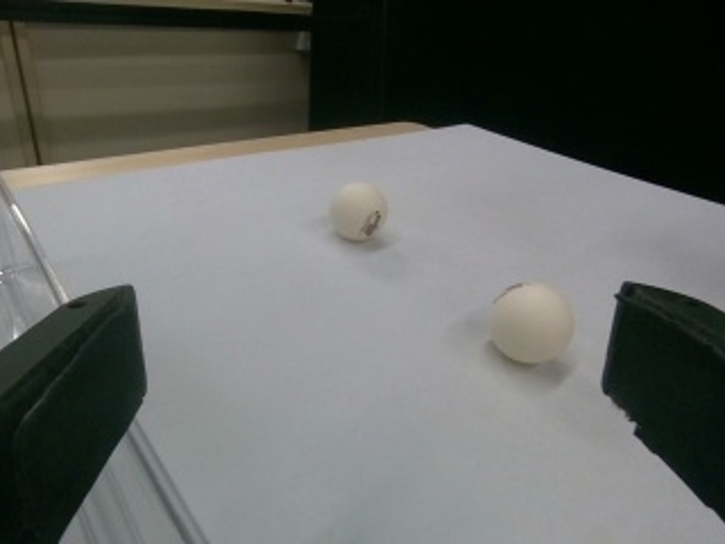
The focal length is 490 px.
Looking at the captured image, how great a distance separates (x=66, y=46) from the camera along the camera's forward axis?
125.3 centimetres

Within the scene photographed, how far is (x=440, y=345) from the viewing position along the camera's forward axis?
0.26m

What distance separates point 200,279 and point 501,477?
0.19 m

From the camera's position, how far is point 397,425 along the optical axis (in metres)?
0.21

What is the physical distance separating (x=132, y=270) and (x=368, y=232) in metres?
0.15

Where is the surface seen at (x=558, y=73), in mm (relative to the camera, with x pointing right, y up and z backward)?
(384, 391, -998)

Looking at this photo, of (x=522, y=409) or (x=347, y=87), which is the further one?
(x=347, y=87)

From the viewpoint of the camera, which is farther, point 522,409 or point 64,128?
point 64,128

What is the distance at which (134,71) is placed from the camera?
1.40m

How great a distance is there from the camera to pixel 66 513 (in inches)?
2.36

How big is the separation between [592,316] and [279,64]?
165.4 centimetres

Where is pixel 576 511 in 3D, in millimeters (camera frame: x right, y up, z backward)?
(78, -88, -186)

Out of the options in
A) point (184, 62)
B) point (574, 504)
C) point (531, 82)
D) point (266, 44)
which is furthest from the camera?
point (266, 44)

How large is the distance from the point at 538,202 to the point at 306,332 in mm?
301

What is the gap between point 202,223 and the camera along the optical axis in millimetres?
339

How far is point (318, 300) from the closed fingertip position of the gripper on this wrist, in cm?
16.7

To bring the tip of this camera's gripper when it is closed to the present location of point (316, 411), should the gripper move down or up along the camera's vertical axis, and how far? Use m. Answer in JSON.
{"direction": "down", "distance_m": 0.052}

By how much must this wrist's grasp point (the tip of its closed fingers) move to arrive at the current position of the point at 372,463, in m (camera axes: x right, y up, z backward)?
(0.003, -0.066, -0.075)

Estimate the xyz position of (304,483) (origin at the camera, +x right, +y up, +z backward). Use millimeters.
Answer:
(-21, -77, -176)

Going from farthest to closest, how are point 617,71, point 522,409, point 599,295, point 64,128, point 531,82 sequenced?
point 64,128 > point 531,82 > point 617,71 > point 599,295 > point 522,409

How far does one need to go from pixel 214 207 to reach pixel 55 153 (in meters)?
1.28

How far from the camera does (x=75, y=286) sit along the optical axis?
0.838 feet

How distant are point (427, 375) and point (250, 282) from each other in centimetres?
11.6

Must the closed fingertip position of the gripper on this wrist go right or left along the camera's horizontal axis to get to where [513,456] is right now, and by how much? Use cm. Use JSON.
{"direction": "right", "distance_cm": 6.0}

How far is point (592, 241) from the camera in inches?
16.04

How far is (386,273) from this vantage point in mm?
316

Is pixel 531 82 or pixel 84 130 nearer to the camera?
pixel 531 82
